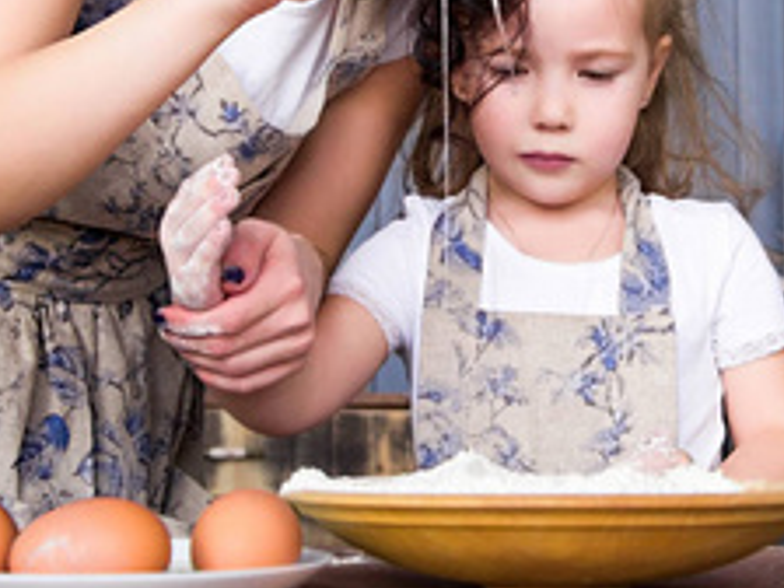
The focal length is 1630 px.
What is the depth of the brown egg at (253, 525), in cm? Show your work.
Edge pixels: (191, 532), (302, 532)
Actual size ≈ 5.2 cm
Apparent size = 302 − 191 = 111 px
Depth = focal length × actual size ÷ apparent size = 1630 × 5.2 ÷ 111 = 76.4 cm
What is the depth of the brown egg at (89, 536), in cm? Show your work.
Edge pixels: (14, 539), (171, 539)
Actual size ≈ 7.0 cm
Apparent size = 171 − 14 = 157 px
Depth = focal length × actual size ÷ apparent size = 1630 × 7.0 ÷ 157 = 72.7 cm
